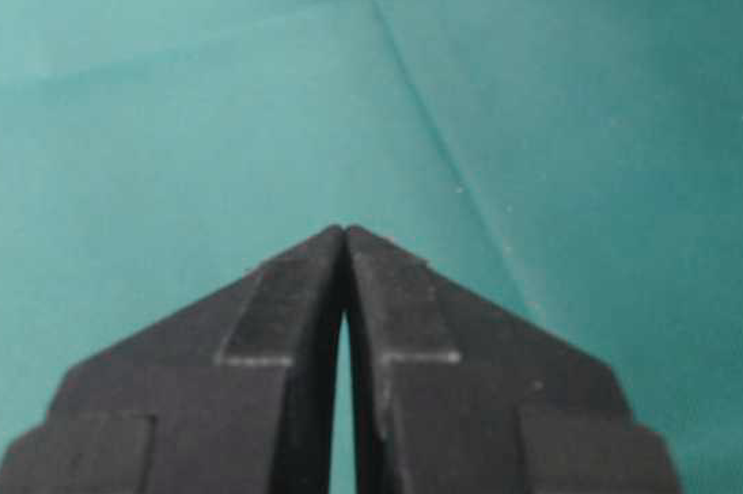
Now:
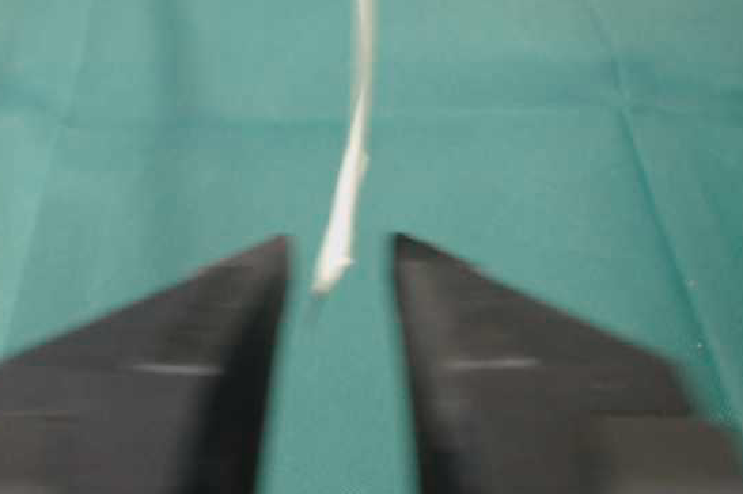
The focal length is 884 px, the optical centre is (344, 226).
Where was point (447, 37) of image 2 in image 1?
out of view
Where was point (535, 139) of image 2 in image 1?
[294, 41]
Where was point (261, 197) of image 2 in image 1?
[38, 156]
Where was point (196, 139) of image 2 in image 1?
out of view
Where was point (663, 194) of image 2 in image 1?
[417, 66]
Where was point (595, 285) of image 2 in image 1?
[362, 162]
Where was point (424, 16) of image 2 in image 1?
out of view
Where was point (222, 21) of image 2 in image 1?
out of view
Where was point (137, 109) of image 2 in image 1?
out of view
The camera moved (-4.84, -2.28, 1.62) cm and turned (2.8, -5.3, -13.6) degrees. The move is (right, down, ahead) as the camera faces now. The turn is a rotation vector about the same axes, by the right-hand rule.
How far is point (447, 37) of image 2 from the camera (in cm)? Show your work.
Match in image 1: out of view, so can't triangulate
Depth by eye: about 40.5 cm
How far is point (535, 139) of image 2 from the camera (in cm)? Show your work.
Match in image 1: (294, 41)
Lens distortion: small
Without the rotation = (294, 41) rotated by (-2.8, 5.3, 13.6) degrees = (415, 88)
Parallax in x = 415 - 535 = -120 px
Pixels from centre = 415 - 344 = 71 px
Depth = (focal length * move right - pixels from centre * move ahead) / parallax = (884 * (-4.84) - 71 * 1.62) / (-120) = (-4278.56 - 115.02) / (-120) = -4393.58 / (-120) = 36.6 cm
